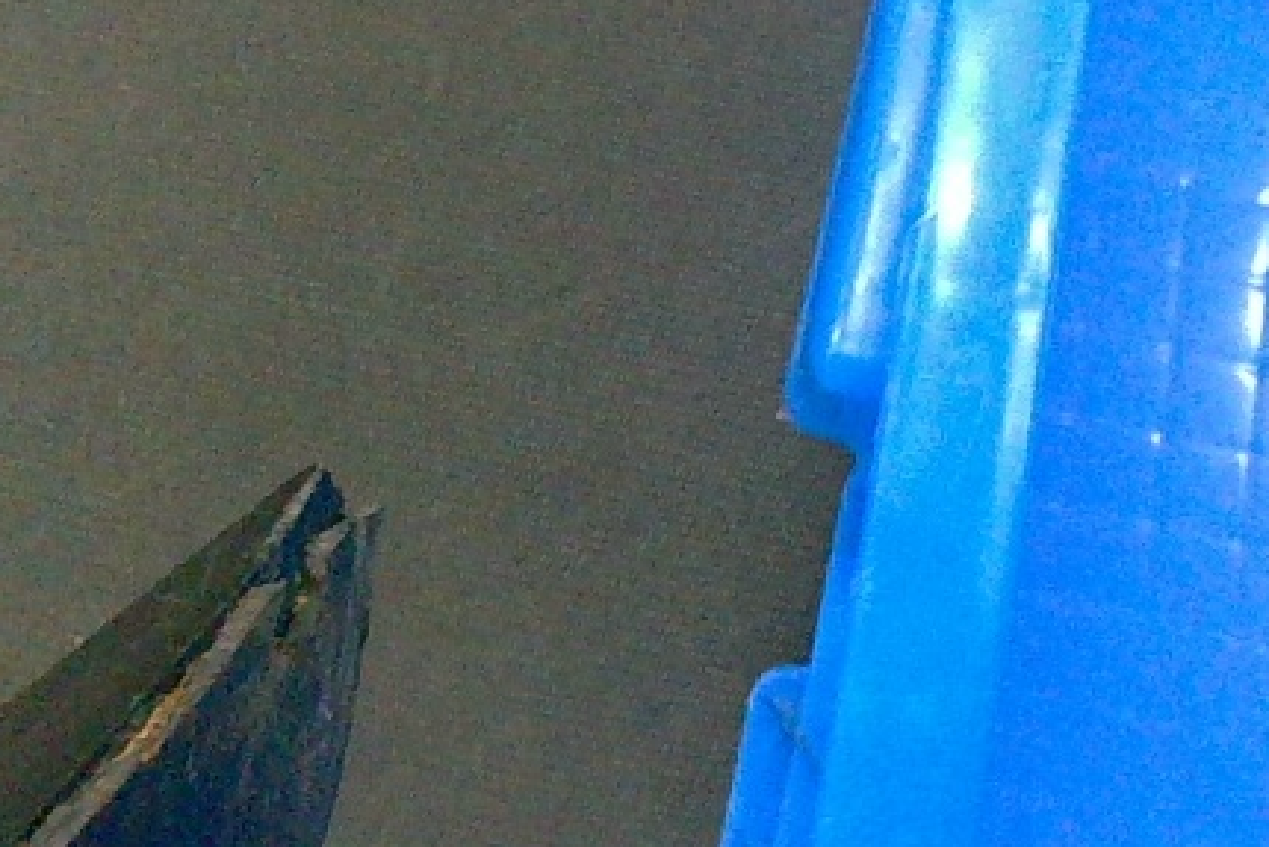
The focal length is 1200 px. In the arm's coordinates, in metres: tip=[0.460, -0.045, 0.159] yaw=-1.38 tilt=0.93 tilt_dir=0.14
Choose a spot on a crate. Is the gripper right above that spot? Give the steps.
Crate: at (1252, 187)
Where the gripper would land: (856, 530)
Offset right in the image ≈ 0.126 m
Offset up in the image ≈ 0.111 m
Image right, in the arm's axes = (cos(yaw), sin(yaw)) = (cos(-1.38), sin(-1.38)) = (0.190, -0.982)
Image up, in the arm's axes = (-sin(yaw), cos(yaw)) = (0.982, 0.190)
Move = offset right × image right + offset up × image up = 0.126 × (0.190, -0.982) + 0.111 × (0.982, 0.190) = (0.133, -0.103) m
Target = tip + move = (0.460, -0.045) + (0.133, -0.103) = (0.593, -0.148) m
Distance to move = √(0.133² + (-0.103)²) = 0.168 m
Lined up (within 0.02 m)? 0.168 ≥ 0.02, so no
